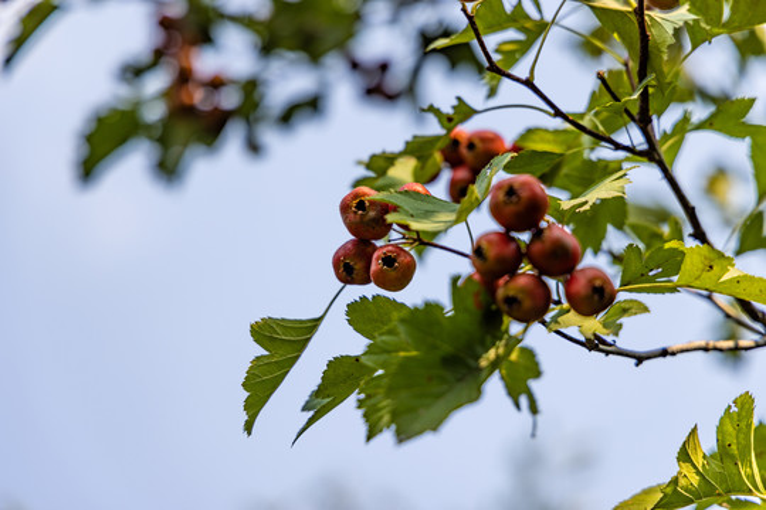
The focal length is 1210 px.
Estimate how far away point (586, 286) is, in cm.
28.7
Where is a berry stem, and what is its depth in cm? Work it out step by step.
Position in the image: (434, 245)
Edges: (406, 238), (470, 255)
Size in the image = √((470 - 406)² + (255 - 238)²) = 66 px
Physical size ≈ 1.8 cm
Distance = focal length · physical size / size in the image = 1210 · 1.8 / 66 = 33.0 cm
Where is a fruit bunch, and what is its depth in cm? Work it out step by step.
Position in the image: (539, 254)
Edges: (490, 193), (585, 315)
Size in the image = √((585 - 490)² + (315 - 193)²) = 155 px
Physical size ≈ 3.7 cm
Distance = focal length · physical size / size in the image = 1210 · 3.7 / 155 = 28.9 cm
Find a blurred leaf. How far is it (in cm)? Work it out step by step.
Position in the image: (277, 357)
Edges: (244, 429), (341, 288)
Size in the image = √((341 - 244)² + (429 - 288)²) = 171 px
Physical size ≈ 4.8 cm
Distance = focal length · physical size / size in the image = 1210 · 4.8 / 171 = 34.0 cm
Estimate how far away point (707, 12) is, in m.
0.35
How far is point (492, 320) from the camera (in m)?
0.28
